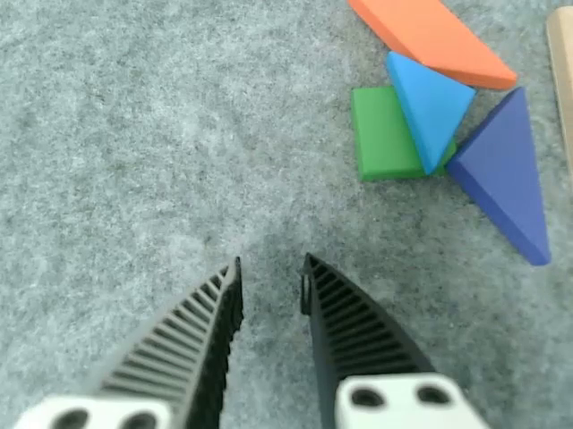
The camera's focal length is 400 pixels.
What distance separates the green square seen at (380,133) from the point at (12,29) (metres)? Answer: 0.165 m or so.
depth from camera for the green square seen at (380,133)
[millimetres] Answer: The green square seen at (380,133) sits about 143 mm away.
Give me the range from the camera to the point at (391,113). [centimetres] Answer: It's 14.4 cm away.
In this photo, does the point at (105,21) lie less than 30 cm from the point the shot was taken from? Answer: yes
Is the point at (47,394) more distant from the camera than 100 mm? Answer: yes
